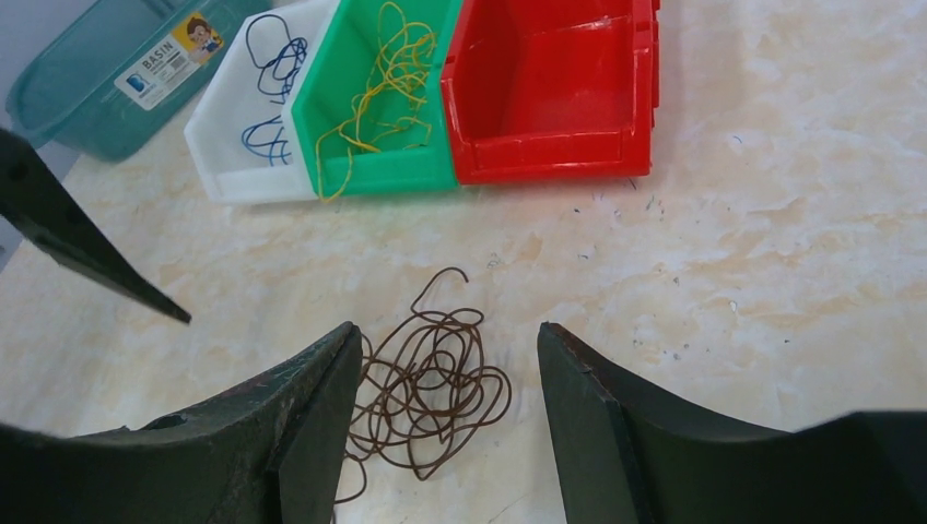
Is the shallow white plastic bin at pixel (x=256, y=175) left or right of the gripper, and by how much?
left by 16.5 centimeters
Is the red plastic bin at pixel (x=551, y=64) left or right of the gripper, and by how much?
right by 7.4 centimeters
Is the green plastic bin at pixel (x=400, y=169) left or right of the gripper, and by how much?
left by 3.9 centimeters
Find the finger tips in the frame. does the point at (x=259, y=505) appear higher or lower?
lower
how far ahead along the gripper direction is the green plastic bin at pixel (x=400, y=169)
18.1 centimeters
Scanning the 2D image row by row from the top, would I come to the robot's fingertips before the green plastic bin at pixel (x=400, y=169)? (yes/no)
no
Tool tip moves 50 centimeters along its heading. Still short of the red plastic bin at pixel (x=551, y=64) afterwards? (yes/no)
no
